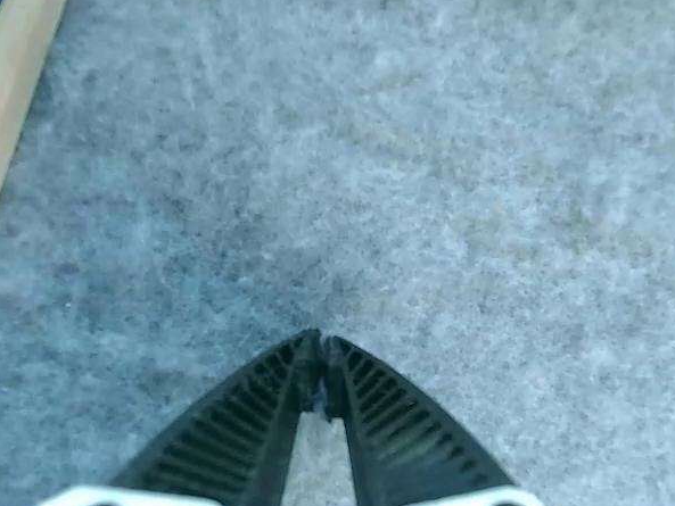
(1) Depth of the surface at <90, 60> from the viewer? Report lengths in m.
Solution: 0.139 m
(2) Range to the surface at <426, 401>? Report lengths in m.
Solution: 0.098 m
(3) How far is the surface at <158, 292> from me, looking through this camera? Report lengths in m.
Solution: 0.132 m
